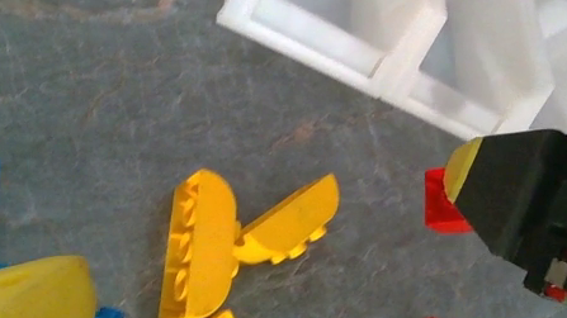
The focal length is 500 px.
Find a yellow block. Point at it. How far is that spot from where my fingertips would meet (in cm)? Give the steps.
Where the fingertips would meet: pixel (333, 279), depth ≈ 9.4 cm
Yellow block: pixel (280, 233), depth ≈ 23.8 cm
Forward = object depth - fingertip depth = 23.8 - 9.4 = 14.4 cm
Right of the fingertips ≈ -2.3 cm
Down from the fingertips ≈ 3.1 cm
Straight-line distance = √(forward² + right² + down²) = √(14.4² + (-2.3)² + 3.1²) = 14.9 cm
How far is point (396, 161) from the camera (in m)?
0.357
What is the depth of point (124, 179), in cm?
23.5
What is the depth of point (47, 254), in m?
0.202
